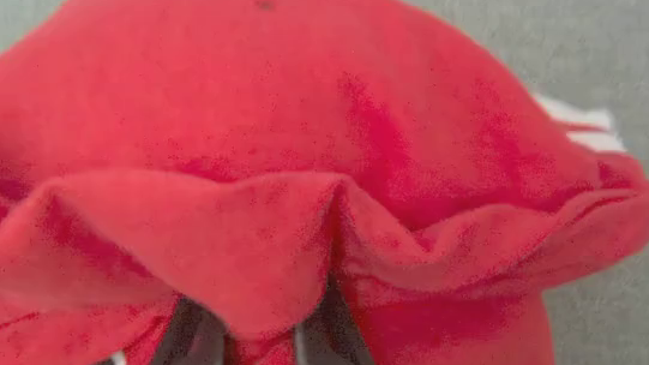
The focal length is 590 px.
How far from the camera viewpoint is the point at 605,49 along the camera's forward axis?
0.739 ft

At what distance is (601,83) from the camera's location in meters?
0.218

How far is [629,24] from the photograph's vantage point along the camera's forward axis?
9.13 inches

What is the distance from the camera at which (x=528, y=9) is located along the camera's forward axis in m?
0.234
